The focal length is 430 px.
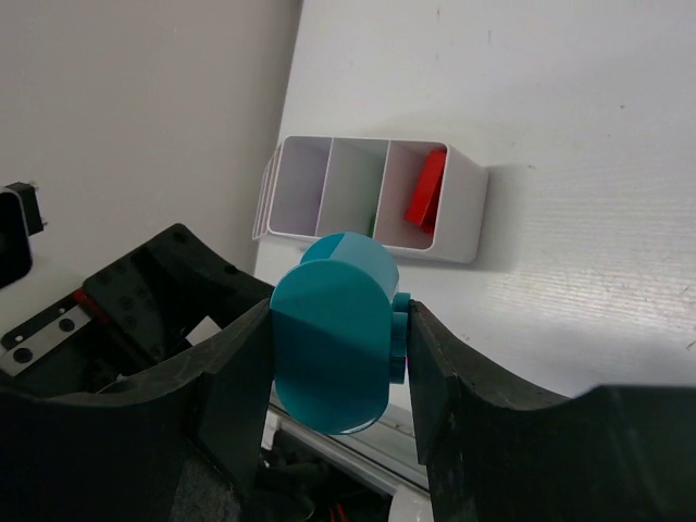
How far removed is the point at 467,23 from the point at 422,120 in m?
0.108

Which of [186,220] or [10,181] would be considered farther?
[186,220]

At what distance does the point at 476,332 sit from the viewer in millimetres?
380

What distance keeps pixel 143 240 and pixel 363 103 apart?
1.207ft

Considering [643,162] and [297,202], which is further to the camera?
[297,202]

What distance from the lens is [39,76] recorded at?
1.733 feet

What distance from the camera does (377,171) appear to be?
0.414 metres

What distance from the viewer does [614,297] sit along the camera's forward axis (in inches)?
11.97

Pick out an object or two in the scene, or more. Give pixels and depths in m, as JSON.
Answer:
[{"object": "teal plastic brick", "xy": [332, 348], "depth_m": 0.130}, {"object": "red brick", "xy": [426, 187], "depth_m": 0.361}, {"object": "white plastic divided tray", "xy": [465, 218], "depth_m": 0.370}]

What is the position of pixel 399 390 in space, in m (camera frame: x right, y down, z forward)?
(0.043, 0.135, 0.432)

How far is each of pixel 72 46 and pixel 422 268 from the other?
53.5 cm

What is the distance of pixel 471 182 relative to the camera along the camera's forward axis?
37.4 centimetres

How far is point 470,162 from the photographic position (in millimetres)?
372

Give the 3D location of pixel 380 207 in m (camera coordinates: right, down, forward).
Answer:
(0.019, -0.043, 0.363)

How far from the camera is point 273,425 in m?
0.563

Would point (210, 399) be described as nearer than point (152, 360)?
Yes

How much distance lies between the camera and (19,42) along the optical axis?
51.5cm

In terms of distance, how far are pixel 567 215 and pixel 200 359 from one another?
0.322 meters
